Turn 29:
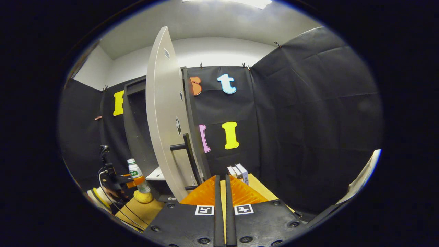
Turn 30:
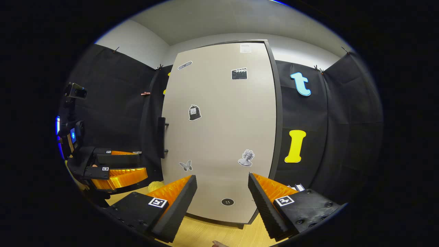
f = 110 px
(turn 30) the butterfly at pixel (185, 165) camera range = 29cm
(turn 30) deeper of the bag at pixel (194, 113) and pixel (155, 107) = Pixel (155, 107)
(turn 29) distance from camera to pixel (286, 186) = 67cm
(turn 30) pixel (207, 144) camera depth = 27cm
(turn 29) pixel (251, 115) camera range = 100cm
